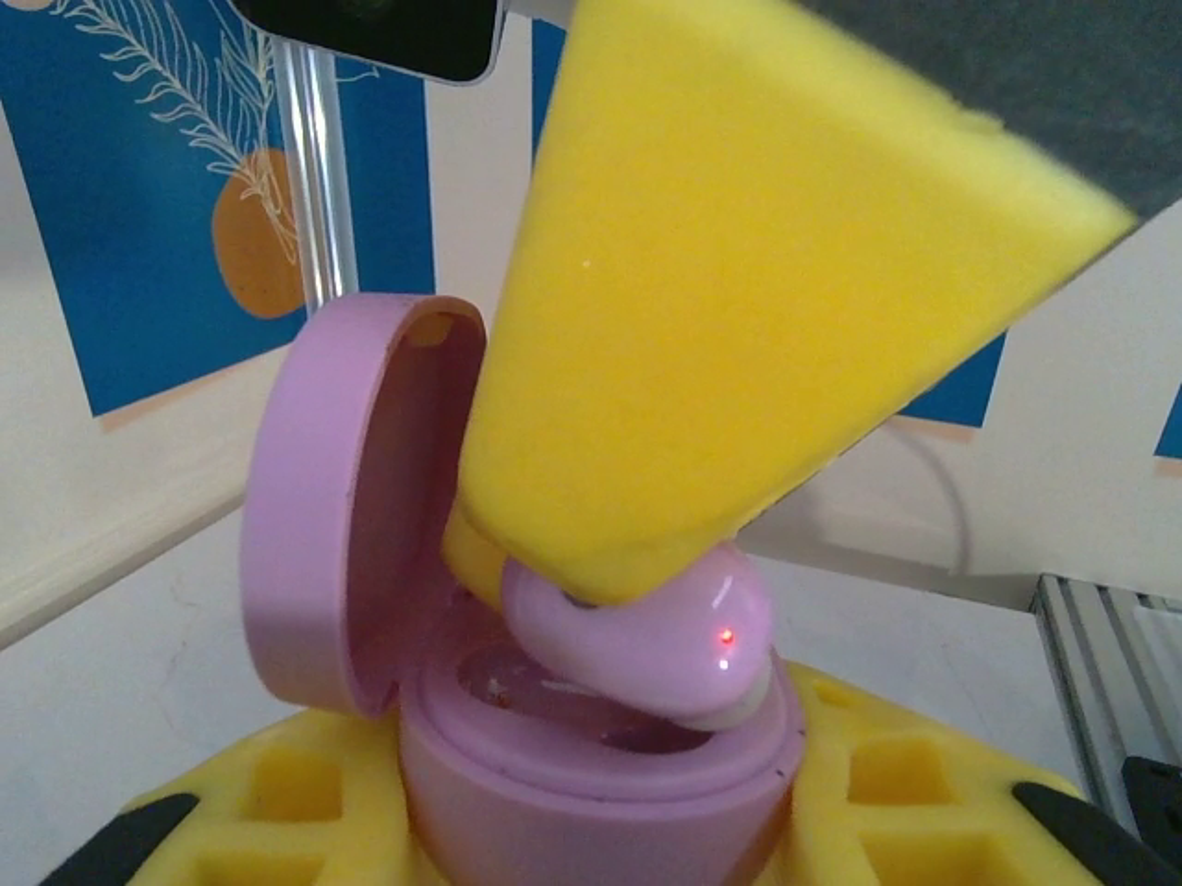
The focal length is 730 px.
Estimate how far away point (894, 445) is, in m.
0.638
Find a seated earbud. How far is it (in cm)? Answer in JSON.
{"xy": [684, 654], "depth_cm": 5.4}
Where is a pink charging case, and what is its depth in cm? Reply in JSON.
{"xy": [540, 783], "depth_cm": 5.5}
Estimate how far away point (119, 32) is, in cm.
54.1
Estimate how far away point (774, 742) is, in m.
0.062
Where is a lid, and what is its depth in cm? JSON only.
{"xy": [351, 488], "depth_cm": 5.1}
